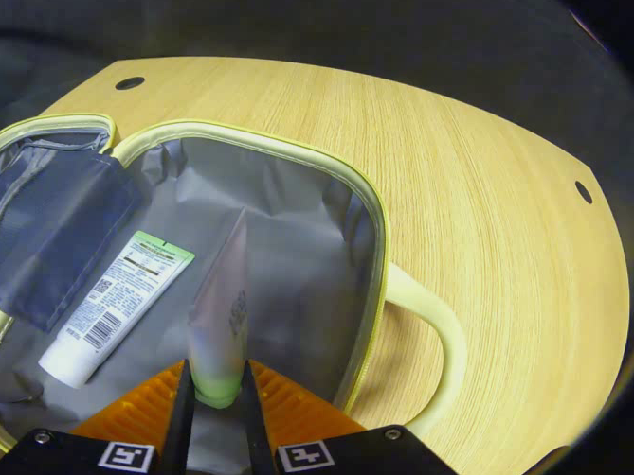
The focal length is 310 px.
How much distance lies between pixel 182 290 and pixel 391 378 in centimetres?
17.9

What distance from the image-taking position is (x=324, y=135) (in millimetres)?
341

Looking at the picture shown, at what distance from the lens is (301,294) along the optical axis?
0.722 feet

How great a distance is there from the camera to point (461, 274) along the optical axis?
26.5 cm

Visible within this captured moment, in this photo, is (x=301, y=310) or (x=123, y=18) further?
(x=123, y=18)

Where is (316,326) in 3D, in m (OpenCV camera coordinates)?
(0.002, 0.071, 0.209)

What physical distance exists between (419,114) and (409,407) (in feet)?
1.36

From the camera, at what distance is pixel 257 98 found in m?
0.37

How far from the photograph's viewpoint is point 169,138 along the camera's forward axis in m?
0.21

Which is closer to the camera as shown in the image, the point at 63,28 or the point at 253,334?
the point at 253,334

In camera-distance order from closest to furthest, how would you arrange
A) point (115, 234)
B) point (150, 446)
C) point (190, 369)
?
point (150, 446), point (190, 369), point (115, 234)

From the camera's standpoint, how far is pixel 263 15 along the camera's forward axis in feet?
1.17

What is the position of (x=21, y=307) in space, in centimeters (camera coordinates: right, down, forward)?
(-17.3, 5.2, 11.4)

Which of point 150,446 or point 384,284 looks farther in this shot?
point 384,284

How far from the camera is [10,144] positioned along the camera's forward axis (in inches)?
7.27

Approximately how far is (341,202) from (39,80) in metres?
0.73

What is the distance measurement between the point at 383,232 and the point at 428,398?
0.16m

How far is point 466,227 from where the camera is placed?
29.8cm

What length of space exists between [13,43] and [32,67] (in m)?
0.10

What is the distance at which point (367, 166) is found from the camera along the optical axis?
32.2cm

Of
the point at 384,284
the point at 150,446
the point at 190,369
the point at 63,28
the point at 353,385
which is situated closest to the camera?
the point at 150,446

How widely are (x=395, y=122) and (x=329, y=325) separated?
1.037 ft

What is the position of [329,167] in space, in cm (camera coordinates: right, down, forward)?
(1.1, -5.7, 21.8)
